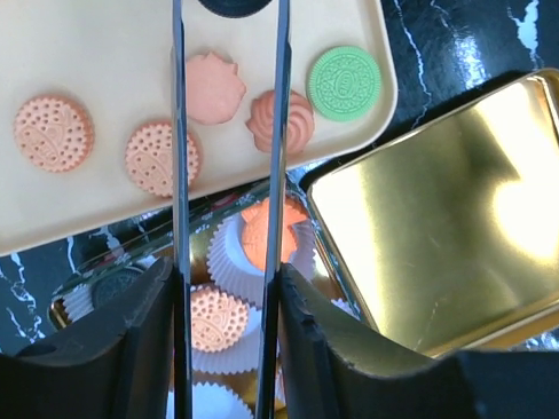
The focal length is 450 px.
Operator: To make the centring error on the orange cookie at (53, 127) worse, should the camera be rotated left or right?
Robot: right
Operator: If arms enter from the left and right edges of the photo and the nearer arm always does the grasp, should the right arm take the orange cookie?
Robot: no
